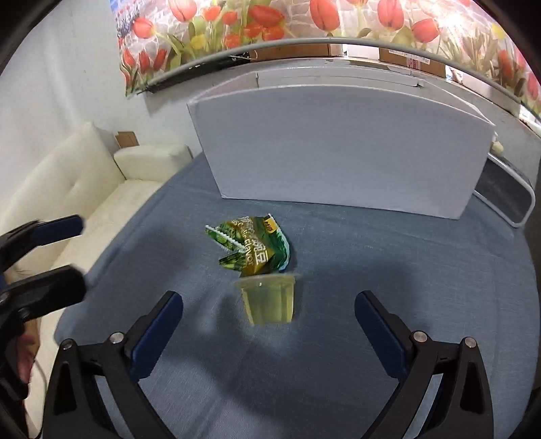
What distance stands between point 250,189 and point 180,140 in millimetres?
711

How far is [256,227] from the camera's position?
165mm

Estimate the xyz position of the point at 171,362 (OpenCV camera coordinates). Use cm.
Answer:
(-7.4, 10.0, 12.7)

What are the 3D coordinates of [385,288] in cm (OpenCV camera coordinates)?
(9.2, 4.3, 13.9)

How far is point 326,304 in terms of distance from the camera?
5.58 inches

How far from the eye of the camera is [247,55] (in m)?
0.41

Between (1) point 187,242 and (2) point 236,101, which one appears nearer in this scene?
(2) point 236,101

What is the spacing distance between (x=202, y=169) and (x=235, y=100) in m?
0.17

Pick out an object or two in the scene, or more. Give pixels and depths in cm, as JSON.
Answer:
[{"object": "crumpled green snack packet", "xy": [255, 248], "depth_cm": 14.7}, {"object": "yellow-green jelly cup", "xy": [269, 299], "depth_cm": 12.8}]

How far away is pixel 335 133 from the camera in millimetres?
145

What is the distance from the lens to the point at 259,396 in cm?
10.5

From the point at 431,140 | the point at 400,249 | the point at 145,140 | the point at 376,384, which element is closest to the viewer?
the point at 376,384

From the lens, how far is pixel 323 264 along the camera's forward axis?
164 millimetres

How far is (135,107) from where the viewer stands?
69.3 centimetres

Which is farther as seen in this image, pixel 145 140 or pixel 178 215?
pixel 145 140

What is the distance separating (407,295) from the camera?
13.0 centimetres

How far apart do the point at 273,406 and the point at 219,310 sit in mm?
84

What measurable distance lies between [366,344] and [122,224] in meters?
0.87
